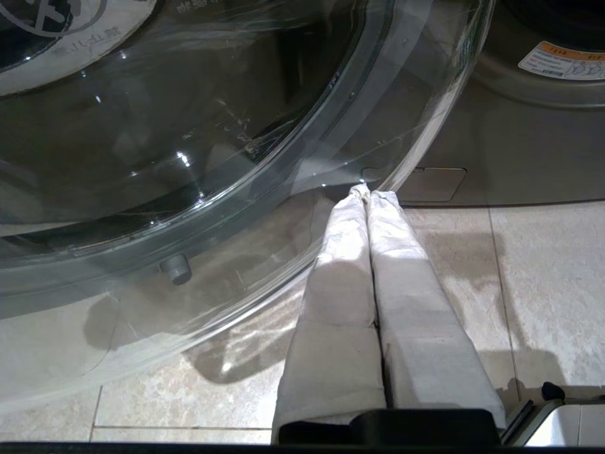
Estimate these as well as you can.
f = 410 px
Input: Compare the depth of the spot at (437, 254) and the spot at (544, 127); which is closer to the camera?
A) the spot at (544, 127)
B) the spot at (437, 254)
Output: A
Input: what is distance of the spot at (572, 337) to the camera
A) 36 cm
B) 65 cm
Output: B
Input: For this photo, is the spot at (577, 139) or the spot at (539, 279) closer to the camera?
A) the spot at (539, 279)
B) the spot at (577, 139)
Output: B
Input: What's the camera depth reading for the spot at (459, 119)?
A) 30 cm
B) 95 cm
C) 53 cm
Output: C
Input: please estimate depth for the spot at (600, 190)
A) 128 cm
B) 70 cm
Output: B
